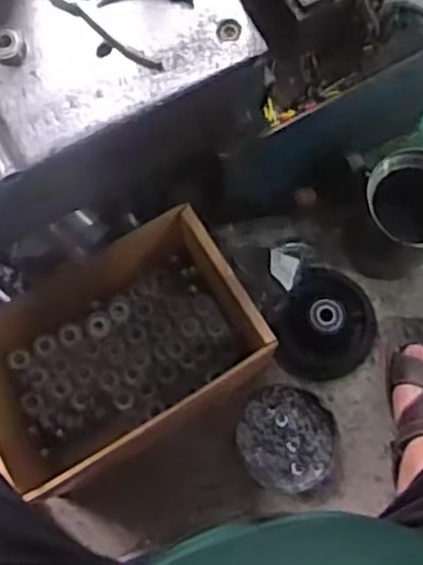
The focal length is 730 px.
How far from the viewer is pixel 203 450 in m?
0.929

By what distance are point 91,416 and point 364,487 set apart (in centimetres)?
35.5

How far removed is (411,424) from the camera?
898mm

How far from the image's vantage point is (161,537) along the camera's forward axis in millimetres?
925

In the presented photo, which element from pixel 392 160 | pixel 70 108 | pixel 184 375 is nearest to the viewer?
pixel 70 108

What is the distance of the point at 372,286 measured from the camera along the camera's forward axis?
3.340 ft

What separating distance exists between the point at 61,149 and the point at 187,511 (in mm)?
522

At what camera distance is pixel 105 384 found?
3.089 ft

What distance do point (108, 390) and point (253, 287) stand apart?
0.225 m

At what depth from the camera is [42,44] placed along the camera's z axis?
0.585 meters

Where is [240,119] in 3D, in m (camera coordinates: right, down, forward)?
(0.027, -0.151, 0.667)

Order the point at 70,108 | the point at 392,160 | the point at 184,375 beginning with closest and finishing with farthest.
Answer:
the point at 70,108, the point at 392,160, the point at 184,375

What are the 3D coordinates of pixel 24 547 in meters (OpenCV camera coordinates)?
(-0.133, 0.187, 0.537)

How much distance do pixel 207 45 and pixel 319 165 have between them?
35.4 cm

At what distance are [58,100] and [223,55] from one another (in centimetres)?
13.9

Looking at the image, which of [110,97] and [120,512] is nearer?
[110,97]

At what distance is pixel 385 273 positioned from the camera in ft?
3.247

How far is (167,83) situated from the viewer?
576mm

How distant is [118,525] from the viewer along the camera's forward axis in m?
0.928

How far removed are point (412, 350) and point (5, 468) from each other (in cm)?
52.0

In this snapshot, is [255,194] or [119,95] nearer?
[119,95]

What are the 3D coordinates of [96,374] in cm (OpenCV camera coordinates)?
(-14.6, 11.6, 94.4)

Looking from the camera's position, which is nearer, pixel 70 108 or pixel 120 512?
pixel 70 108
